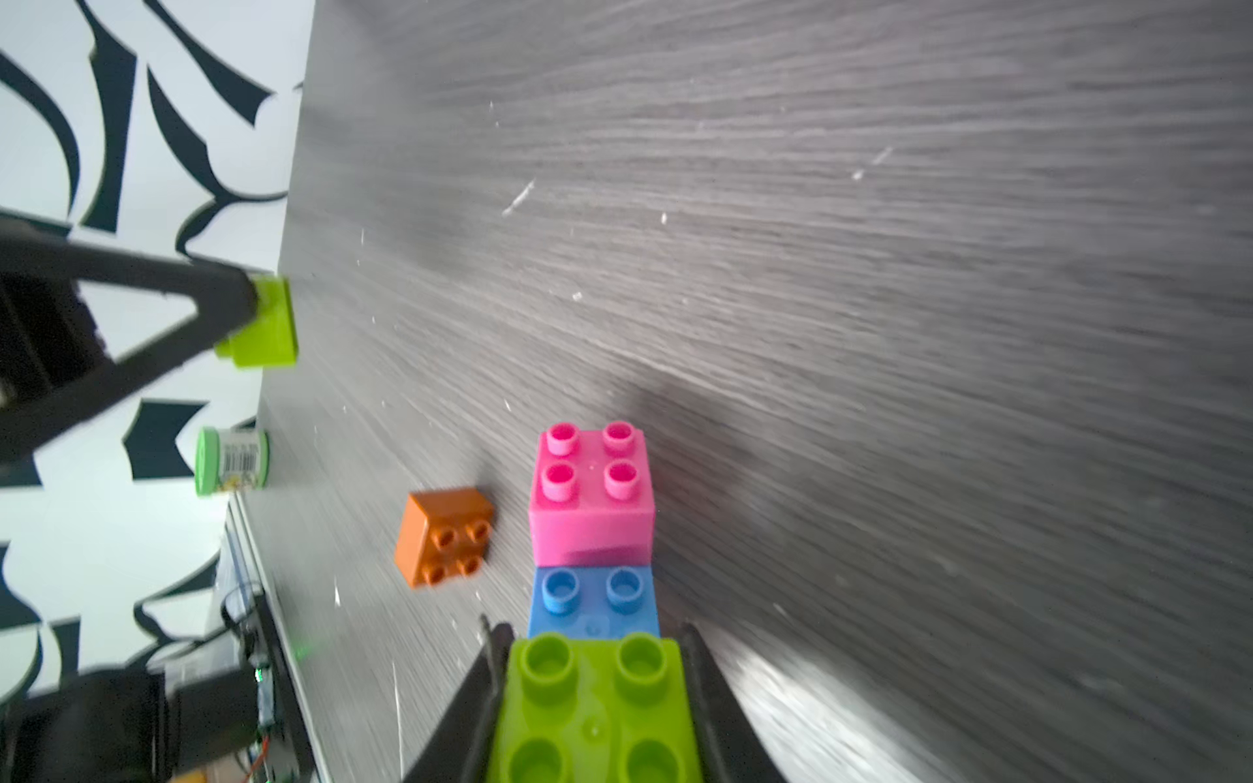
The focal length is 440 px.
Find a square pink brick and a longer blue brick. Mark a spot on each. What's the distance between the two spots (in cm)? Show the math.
Square pink brick: at (594, 509), depth ≈ 10.4 cm
Longer blue brick: at (585, 601), depth ≈ 10.2 cm
Gap across the image ≈ 2.0 cm
Depth gap = 10.4 − 10.2 = 0.2 cm
Total distance = √(gap across the image² + depth gap²) = √(2.0² + 0.2²) = 2.0 cm
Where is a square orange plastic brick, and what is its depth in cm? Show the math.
Pixel: (446, 526)
Edges: (397, 542), (491, 532)
Apparent size = √((491 − 397)² + (542 − 532)²) = 95 px
Actual size ≈ 3.8 cm
Depth = focal length × actual size / apparent size = 440 × 3.8 / 95 = 17.6 cm
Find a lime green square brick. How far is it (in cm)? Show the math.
Pixel: (594, 721)
Edges: (501, 707), (688, 707)
Apparent size = 688 − 501 = 187 px
Actual size ≈ 2.9 cm
Depth = focal length × actual size / apparent size = 440 × 2.9 / 187 = 6.8 cm
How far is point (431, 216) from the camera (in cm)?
26.0
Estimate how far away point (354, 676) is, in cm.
30.0
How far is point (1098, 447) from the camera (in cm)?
7.7
